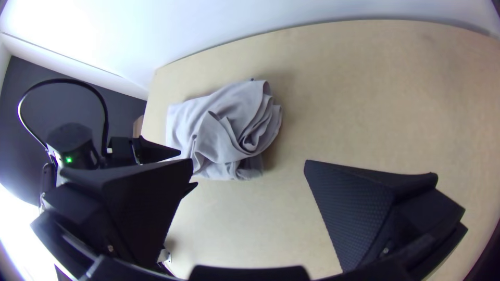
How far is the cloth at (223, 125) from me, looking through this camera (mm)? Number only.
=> 298
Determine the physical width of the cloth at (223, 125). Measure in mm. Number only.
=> 178
